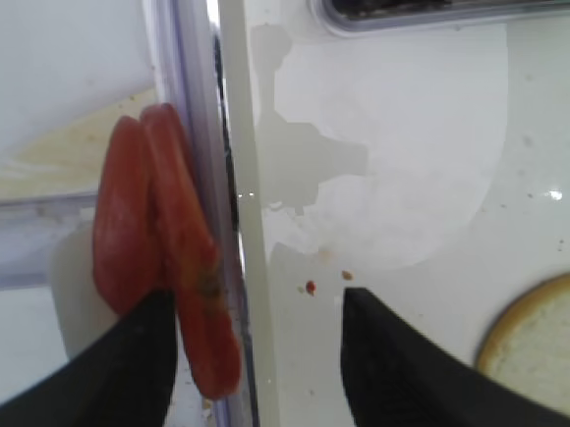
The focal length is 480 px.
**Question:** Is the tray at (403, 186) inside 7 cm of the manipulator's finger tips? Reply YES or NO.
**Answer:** NO.

